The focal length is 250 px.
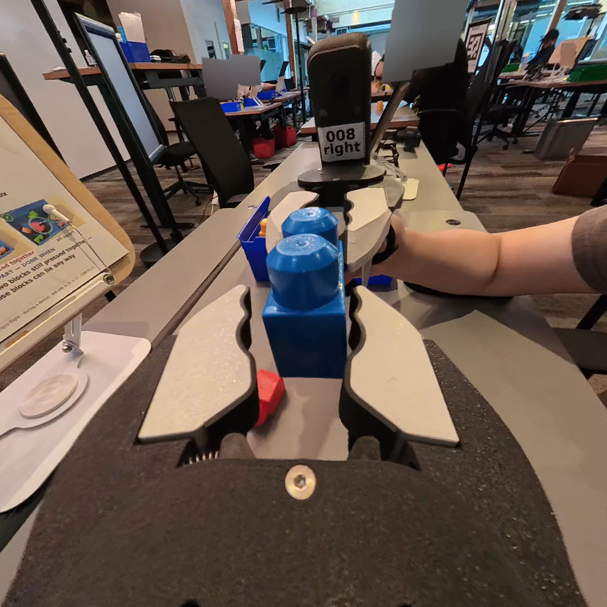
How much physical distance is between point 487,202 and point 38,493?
3.118 meters

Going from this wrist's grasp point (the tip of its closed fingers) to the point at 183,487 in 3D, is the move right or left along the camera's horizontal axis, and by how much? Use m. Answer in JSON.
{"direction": "left", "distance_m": 0.022}

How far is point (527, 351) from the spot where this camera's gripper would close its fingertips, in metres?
0.378

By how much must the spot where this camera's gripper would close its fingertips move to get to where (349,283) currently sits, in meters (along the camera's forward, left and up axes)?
(0.129, -0.051, 0.013)

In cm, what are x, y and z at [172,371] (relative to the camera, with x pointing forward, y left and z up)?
(7.7, 4.0, -2.1)

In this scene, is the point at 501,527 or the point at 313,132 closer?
the point at 501,527

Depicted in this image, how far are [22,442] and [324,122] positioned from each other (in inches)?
18.70

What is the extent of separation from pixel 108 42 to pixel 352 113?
94.3 cm

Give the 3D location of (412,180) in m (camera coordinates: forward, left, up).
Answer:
(0.995, -0.427, 0.482)

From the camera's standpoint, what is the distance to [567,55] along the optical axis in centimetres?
306.0

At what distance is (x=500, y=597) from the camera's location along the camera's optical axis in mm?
37

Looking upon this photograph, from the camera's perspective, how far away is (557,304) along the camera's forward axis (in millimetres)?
1380

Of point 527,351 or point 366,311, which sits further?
point 527,351

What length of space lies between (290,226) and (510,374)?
14.18 inches

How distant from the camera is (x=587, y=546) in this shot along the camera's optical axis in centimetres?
20.7

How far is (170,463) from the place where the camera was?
0.055m

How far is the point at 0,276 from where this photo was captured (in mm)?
235

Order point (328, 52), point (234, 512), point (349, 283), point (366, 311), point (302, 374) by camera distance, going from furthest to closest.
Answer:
point (349, 283), point (328, 52), point (302, 374), point (366, 311), point (234, 512)

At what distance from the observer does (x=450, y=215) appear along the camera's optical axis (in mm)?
684

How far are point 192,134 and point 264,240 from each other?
3.406 feet

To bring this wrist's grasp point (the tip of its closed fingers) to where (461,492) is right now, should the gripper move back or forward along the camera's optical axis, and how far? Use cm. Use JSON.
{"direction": "back", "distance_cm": 9.2}

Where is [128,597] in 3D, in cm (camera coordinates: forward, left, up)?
(3.7, 2.5, -4.2)

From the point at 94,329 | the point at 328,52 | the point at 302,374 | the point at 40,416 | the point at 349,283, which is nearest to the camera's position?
the point at 302,374

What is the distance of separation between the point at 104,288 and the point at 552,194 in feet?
11.429

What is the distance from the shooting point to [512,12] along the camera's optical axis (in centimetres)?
129.2

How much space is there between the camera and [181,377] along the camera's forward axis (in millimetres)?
75

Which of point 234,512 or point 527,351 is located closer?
point 234,512
